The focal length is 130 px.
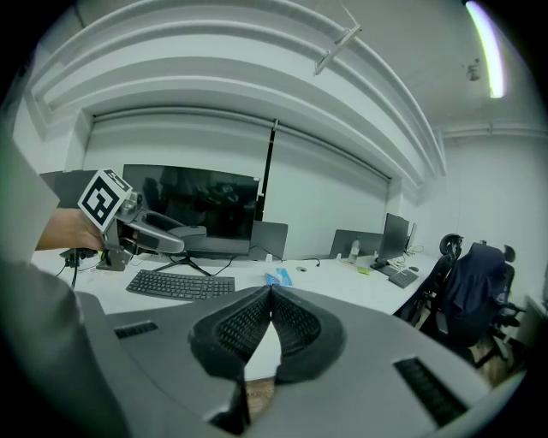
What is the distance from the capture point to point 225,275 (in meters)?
0.568

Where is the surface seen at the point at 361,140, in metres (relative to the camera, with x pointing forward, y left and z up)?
(0.949, -0.814, 0.747)

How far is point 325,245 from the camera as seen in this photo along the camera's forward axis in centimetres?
123.0

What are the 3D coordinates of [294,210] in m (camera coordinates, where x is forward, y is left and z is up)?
(1.065, -0.175, 0.092)

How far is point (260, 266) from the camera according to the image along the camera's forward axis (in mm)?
713

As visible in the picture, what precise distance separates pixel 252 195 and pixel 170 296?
1.629 ft

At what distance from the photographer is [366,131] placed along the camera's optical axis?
936 millimetres

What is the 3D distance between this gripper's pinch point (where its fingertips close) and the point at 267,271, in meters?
0.606

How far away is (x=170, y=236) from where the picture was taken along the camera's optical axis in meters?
0.174

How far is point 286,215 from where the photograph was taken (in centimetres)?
104.8

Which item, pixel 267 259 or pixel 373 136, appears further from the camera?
pixel 373 136

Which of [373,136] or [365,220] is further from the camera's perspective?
[365,220]

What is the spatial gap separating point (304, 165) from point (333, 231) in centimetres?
70.2

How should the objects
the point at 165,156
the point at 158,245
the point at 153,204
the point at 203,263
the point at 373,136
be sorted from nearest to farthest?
the point at 158,245 → the point at 153,204 → the point at 203,263 → the point at 165,156 → the point at 373,136

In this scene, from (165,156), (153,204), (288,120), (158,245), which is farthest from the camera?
(288,120)

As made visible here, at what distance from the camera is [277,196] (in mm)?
1004

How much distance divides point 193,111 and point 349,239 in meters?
1.556

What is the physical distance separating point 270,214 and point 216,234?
0.538 metres

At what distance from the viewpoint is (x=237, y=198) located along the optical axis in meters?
0.524

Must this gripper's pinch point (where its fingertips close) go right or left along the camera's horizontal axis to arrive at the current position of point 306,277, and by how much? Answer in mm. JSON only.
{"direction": "right", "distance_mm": 181}

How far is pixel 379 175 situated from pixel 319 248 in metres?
1.285

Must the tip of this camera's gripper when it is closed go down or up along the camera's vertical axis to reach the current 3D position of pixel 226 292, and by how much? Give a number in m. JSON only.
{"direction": "down", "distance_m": 0.214}

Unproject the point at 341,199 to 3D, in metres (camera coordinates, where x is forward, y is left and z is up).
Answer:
(1.210, -0.678, 0.216)

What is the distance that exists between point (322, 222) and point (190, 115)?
1.423 metres

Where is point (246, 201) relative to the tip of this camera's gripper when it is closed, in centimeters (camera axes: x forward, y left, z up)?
(43.3, 11.1, 13.7)

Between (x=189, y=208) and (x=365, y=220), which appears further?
(x=365, y=220)

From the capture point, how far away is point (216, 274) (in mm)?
554
